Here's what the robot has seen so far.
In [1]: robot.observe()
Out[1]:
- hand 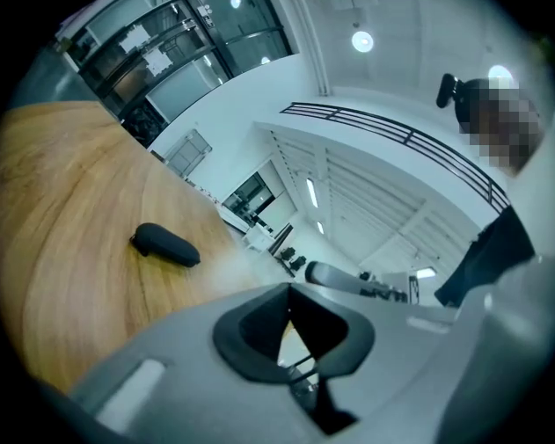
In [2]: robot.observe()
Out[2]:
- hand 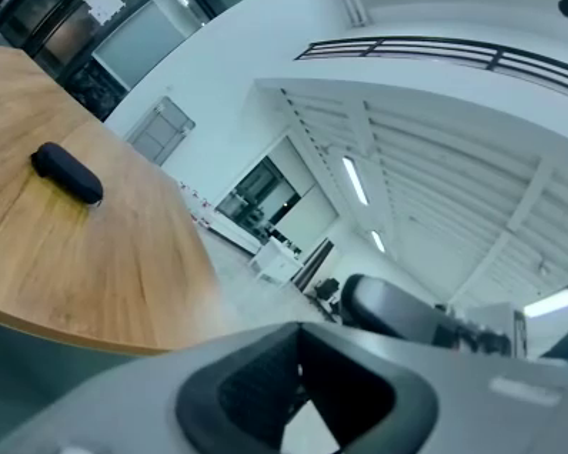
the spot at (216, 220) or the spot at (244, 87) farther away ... The spot at (216, 220).
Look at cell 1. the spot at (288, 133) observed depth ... 2.12 m.
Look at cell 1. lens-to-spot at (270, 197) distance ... 5.02 m.
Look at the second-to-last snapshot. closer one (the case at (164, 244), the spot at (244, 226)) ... The case at (164, 244).
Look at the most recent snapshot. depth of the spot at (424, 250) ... 3.36 m.
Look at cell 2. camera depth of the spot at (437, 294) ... 4.17 m.
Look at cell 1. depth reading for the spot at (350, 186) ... 2.23 m.
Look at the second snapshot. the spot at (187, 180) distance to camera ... 3.26 m.
